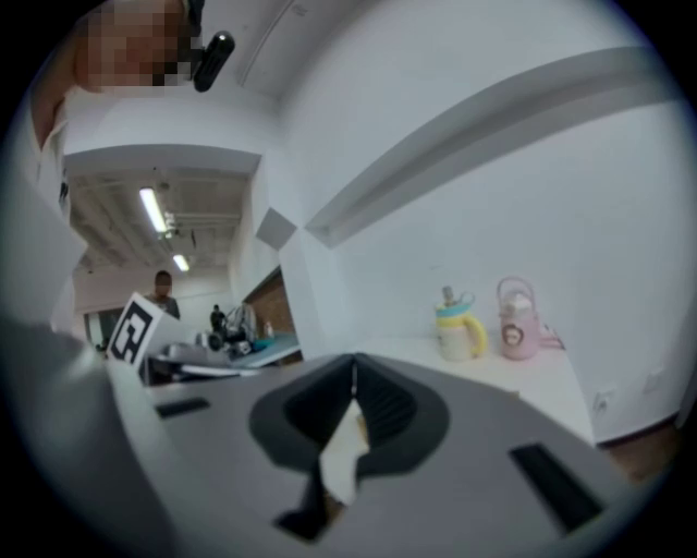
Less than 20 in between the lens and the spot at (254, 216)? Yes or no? No.
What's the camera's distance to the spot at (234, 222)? 266.2 cm.
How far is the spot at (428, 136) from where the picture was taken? 43.5 cm.
